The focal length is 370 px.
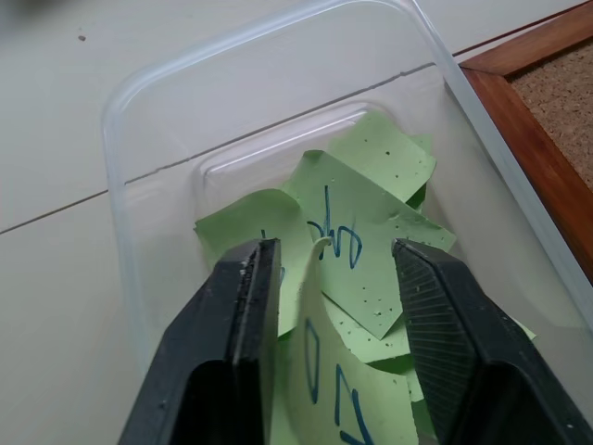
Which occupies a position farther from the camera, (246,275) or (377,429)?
(377,429)

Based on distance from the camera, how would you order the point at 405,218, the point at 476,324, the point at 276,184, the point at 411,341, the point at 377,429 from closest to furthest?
1. the point at 476,324
2. the point at 411,341
3. the point at 377,429
4. the point at 405,218
5. the point at 276,184

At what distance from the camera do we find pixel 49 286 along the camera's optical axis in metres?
0.189

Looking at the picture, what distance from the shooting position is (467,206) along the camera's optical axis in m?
0.158

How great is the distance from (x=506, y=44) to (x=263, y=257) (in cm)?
17.3

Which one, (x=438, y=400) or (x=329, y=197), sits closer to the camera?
(x=438, y=400)

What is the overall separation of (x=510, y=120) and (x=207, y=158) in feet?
0.467

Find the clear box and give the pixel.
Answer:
(140, 184)

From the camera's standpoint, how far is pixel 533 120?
16.0 cm

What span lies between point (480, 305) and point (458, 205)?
10.3 centimetres

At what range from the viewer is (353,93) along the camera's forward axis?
0.184 meters

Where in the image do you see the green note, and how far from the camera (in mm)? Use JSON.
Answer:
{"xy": [348, 408], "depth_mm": 112}

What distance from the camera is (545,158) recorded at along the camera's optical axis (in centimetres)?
15.3

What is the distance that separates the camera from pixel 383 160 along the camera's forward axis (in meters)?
0.151

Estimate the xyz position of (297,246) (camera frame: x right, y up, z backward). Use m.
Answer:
(0.001, -0.009, -0.148)

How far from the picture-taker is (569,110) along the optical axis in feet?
0.519

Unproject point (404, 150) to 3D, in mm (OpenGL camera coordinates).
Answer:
(44, 30, -151)

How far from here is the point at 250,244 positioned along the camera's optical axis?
0.087m

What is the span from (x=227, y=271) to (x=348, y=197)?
86 mm
